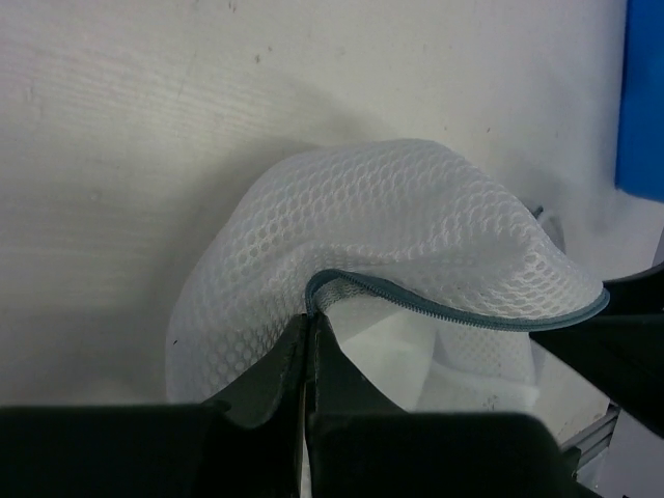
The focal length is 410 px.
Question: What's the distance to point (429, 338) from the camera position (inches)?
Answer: roughly 9.6 inches

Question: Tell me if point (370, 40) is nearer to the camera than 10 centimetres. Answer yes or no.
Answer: no

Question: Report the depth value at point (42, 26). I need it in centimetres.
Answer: roughly 10.6 centimetres

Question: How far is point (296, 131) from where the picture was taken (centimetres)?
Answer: roughly 16.2 centimetres

